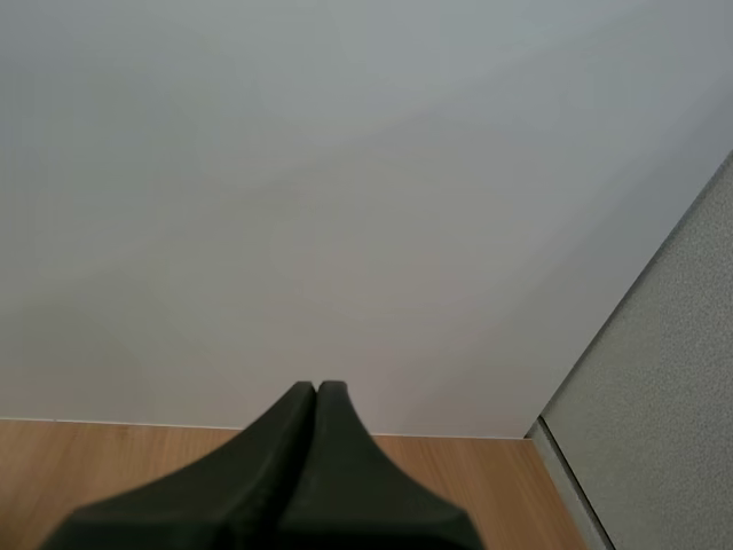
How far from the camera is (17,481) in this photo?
44.6 cm

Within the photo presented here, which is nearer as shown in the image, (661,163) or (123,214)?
(123,214)

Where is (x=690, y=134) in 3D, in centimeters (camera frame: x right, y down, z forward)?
(28.6, -12.9, 39.1)

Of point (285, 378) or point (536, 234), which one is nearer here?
point (536, 234)

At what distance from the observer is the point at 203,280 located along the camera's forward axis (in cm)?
42.0

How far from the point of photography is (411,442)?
59.5 cm

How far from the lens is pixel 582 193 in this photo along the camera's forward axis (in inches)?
16.30

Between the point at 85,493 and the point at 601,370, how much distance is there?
589mm

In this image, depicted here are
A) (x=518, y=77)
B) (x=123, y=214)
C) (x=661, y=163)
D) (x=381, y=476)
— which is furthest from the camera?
(x=661, y=163)

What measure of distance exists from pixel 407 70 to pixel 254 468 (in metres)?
0.327

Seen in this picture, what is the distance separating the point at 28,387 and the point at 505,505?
1.856 feet

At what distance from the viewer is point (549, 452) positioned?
606mm

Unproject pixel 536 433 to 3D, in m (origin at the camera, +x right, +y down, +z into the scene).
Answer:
(0.239, 0.220, 0.631)

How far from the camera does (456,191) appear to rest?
39.7cm

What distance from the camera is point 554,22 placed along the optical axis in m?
0.324

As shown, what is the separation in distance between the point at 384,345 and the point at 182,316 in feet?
0.703

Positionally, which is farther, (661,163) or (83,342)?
(83,342)

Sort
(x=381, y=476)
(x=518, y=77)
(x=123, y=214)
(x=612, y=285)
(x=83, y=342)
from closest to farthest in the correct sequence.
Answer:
(x=381, y=476) < (x=518, y=77) < (x=123, y=214) < (x=83, y=342) < (x=612, y=285)

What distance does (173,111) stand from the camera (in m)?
0.329

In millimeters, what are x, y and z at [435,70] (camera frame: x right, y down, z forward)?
(50, -158, 334)

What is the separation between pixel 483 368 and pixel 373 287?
193 mm

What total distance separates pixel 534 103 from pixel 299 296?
0.273 m

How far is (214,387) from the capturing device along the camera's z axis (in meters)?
0.507
